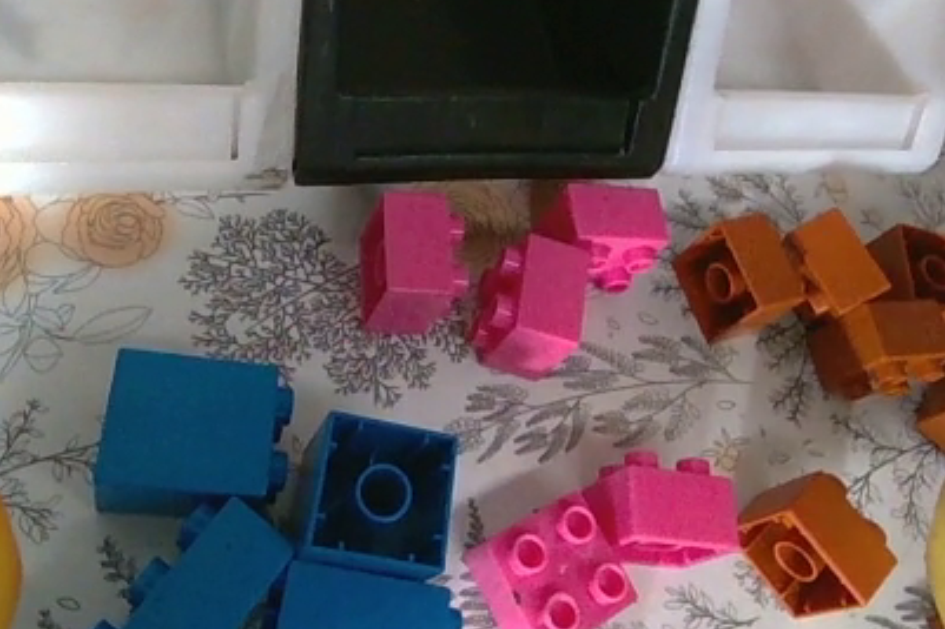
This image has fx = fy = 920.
To touch the blue brick @ 192,422 and then the pink brick @ 552,580, should the gripper travel to the left or right? Answer in JSON. -> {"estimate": "right"}
If a loop walks image rows from top to bottom, which of the pink brick @ 552,580 or the blue brick @ 192,422 does it hit first? Answer in JSON. -> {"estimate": "the blue brick"}
Would denying that the pink brick @ 552,580 is to the left of the blue brick @ 192,422 be a mistake? Answer in JSON. -> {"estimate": "no"}
Rotate this image 180 degrees: would the blue brick @ 192,422 then appear higher than the pink brick @ 552,580? Answer in JSON. -> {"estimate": "no"}
